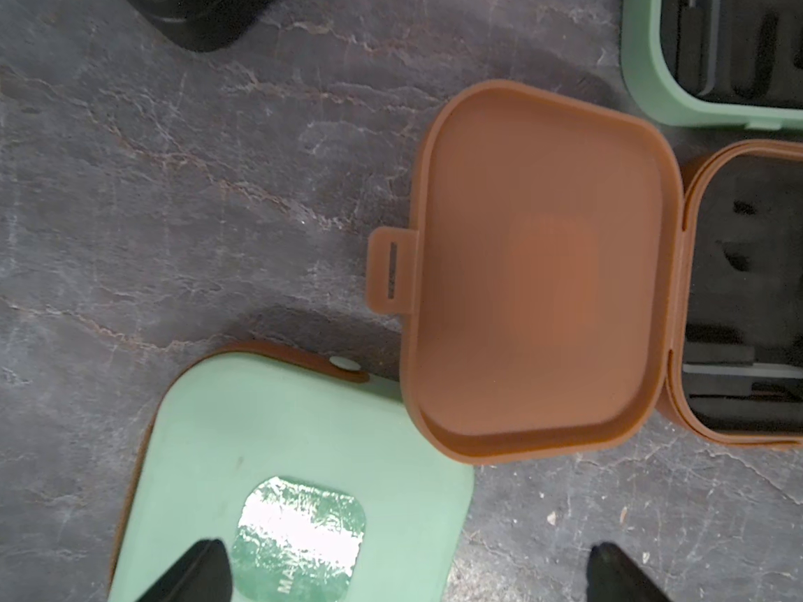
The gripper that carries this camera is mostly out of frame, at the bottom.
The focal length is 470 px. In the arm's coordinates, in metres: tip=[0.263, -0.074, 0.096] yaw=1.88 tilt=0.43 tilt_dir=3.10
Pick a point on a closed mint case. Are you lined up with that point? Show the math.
Closed mint case: at (307, 429)
Going straight down, the gripper lands at: (373, 458)
Offset right in the image ≈ -0.021 m
Offset up in the image ≈ 0.010 m
Image right, in the arm's axes = (cos(yaw), sin(yaw)) = (cos(1.88), sin(1.88)) = (-0.304, 0.953)
Image up, in the arm's axes = (-sin(yaw), cos(yaw)) = (-0.953, -0.304)
Move = offset right × image right + offset up × image up = -0.021 × (-0.304, 0.953) + 0.010 × (-0.953, -0.304) = (-0.003, -0.023) m
Target = tip + move = (0.263, -0.074) + (-0.003, -0.023) = (0.260, -0.097) m
Distance to move = √((-0.003)² + (-0.023)²) = 0.023 m
Lined up (within 0.02 m)? 0.023 ≥ 0.02, so no
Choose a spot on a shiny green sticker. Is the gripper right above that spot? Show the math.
Shiny green sticker: at (298, 544)
Going straight down, the gripper lands at: (373, 458)
Offset right in the image ≈ -0.025 m
Offset up in the image ≈ -0.026 m
Image right, in the arm's axes = (cos(yaw), sin(yaw)) = (cos(1.88), sin(1.88)) = (-0.304, 0.953)
Image up, in the arm's axes = (-sin(yaw), cos(yaw)) = (-0.953, -0.304)
Move = offset right × image right + offset up × image up = -0.025 × (-0.304, 0.953) + (-0.026) × (-0.953, -0.304) = (0.032, -0.016) m
Target = tip + move = (0.263, -0.074) + (0.032, -0.016) = (0.295, -0.090) m
Distance to move = √(0.032² + (-0.016)²) = 0.036 m
Lined up (within 0.02 m)? 0.036 ≥ 0.02, so no
